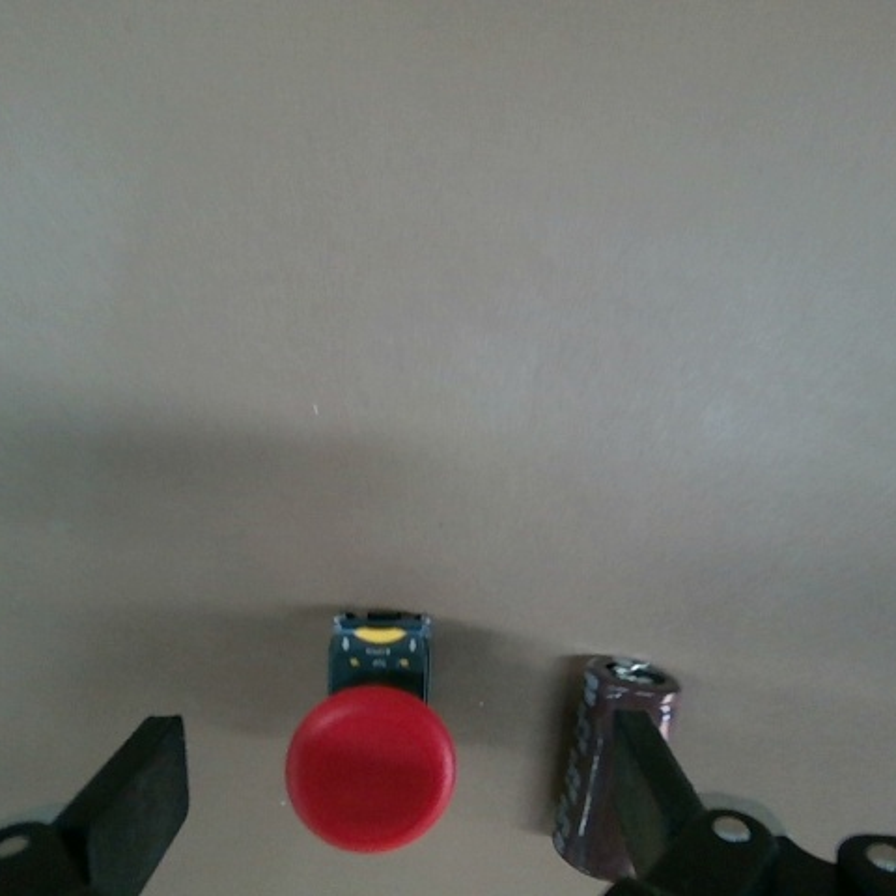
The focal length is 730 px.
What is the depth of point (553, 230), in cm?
22.8
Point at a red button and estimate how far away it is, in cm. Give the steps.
Position in the image: (370, 764)
Opposite edges: (312, 828), (430, 709)
Apparent span = √((430 - 312)² + (828 - 709)²) = 168 px
Real span ≈ 3.7 cm
Distance = focal length · real span / apparent span = 730 · 3.7 / 168 = 16.1 cm
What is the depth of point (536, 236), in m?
0.228
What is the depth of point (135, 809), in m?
0.126
